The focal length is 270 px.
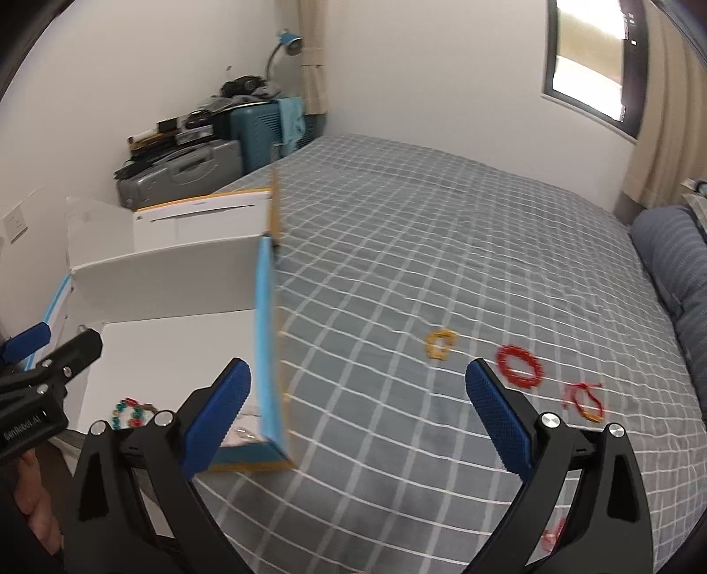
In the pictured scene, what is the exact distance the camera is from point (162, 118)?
0.656 metres

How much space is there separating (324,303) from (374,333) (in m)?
0.086

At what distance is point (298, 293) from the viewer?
40.1cm

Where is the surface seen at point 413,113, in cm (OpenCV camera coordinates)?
(22.5, -74.4, 97.6)

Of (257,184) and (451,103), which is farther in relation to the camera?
(451,103)

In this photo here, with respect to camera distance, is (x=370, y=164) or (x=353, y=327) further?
(x=370, y=164)

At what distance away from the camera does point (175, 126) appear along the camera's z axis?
2.124 ft

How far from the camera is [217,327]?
1.087 ft

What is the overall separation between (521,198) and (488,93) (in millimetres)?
466

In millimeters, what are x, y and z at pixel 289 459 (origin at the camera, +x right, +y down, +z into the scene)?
(-60, 145, 190)

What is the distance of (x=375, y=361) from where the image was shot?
0.318m

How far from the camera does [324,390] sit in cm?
28.4

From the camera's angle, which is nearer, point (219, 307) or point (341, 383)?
point (341, 383)

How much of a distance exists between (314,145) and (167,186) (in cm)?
65.7

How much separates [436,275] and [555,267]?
348 mm

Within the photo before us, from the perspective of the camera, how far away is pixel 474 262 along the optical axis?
20.44 inches

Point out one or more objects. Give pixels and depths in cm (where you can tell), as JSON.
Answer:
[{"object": "red bracelet", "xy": [519, 367]}, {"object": "grey checked bed", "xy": [442, 247], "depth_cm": 55.0}]

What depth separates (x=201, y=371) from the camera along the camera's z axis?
0.281m
